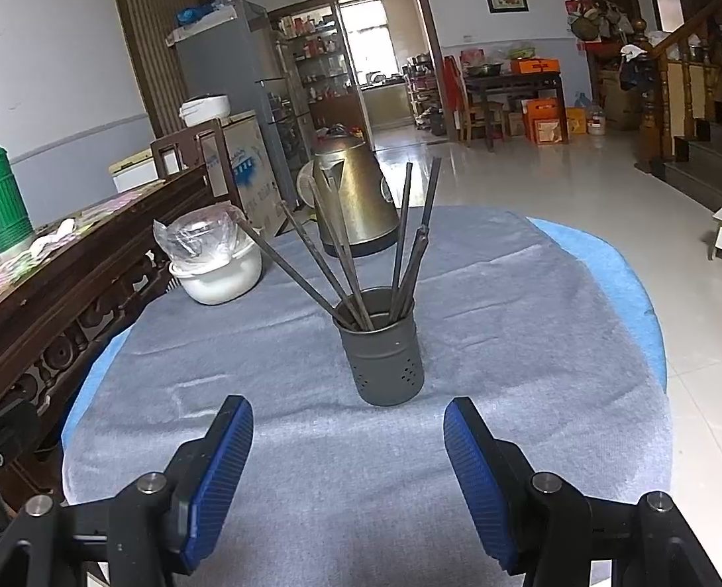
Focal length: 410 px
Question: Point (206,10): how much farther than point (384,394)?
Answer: 2.01 m, approximately.

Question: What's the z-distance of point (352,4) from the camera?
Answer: Roughly 3.90 m from the viewpoint.

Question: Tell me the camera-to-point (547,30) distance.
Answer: That's 3.62 m.

